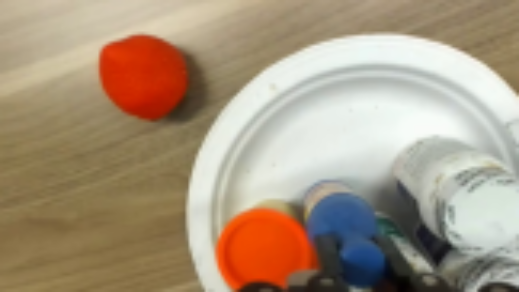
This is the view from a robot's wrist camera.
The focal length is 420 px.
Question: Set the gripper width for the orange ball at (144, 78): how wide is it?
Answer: approx. 4cm

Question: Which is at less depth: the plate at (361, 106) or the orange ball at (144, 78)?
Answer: the orange ball

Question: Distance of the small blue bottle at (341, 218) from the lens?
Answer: approx. 18cm

